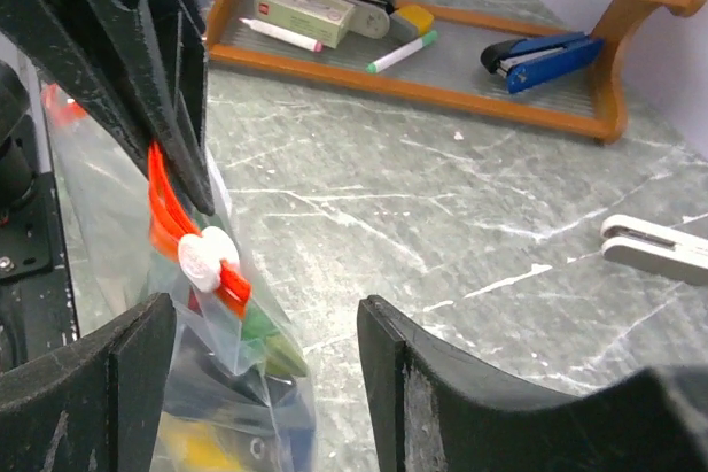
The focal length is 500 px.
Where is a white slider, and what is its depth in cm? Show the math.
Position in the image: (648, 246)
Edges: (655, 273), (668, 229)
Size in the image = sqrt((668 - 655)^2 + (273 - 229)^2) = 46 px
Actual size: about 4.4 cm
Depth = focal length * actual size / size in the image = 500 * 4.4 / 46 = 47.8 cm
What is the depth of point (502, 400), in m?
0.06
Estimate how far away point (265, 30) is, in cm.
60.5
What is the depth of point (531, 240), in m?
0.49
